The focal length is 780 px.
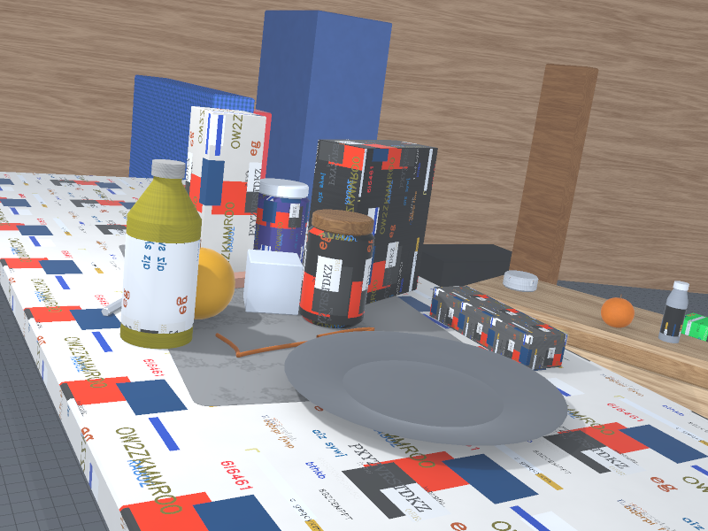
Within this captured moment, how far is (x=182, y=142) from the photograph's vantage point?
2298mm

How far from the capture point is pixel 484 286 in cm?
195.8

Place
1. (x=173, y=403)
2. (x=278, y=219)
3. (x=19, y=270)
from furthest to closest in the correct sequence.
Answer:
(x=278, y=219)
(x=19, y=270)
(x=173, y=403)

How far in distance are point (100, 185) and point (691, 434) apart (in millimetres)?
1182

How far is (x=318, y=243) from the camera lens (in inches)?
32.93

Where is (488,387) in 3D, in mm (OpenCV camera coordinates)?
(126, 114, 734)

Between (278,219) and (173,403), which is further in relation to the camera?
(278,219)

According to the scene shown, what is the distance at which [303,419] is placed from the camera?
0.63m

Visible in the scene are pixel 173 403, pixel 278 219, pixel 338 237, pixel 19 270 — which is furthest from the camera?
pixel 278 219

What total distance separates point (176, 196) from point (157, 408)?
204 millimetres

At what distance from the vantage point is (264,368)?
0.72 m

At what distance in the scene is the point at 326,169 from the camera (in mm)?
911

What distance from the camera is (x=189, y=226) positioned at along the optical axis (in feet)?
2.35

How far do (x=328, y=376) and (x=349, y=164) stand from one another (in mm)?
289

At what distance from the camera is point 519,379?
2.438 feet

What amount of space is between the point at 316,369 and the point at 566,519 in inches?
10.26

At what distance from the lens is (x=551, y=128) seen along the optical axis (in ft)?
9.06

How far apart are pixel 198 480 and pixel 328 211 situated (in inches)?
16.16

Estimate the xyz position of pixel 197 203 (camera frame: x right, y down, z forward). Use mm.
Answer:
(-193, -76, 967)

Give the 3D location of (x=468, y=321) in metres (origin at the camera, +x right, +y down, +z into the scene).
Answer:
(0.129, 0.063, 0.883)

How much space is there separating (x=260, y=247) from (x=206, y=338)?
0.27 metres

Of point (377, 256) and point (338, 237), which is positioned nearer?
point (338, 237)

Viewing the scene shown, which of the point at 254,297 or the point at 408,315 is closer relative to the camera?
the point at 254,297
